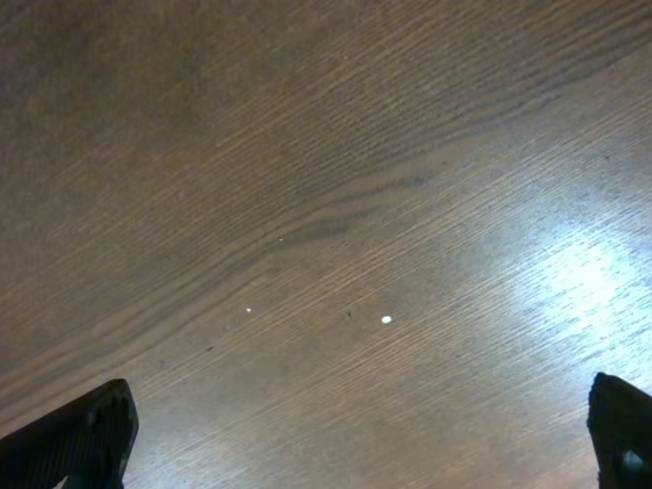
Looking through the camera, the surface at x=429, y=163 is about 23.0 cm away.
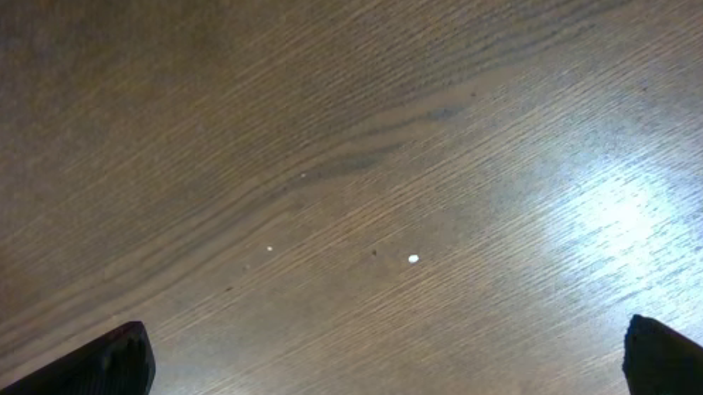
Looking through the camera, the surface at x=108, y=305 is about 26.8 cm away.
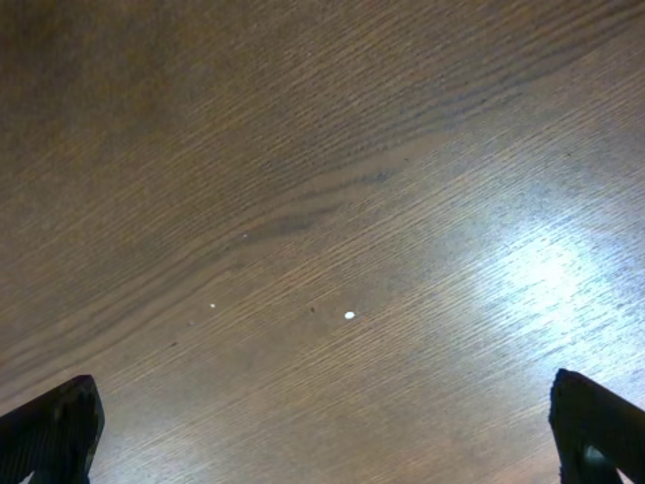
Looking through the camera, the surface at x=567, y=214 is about 24.7 cm away.
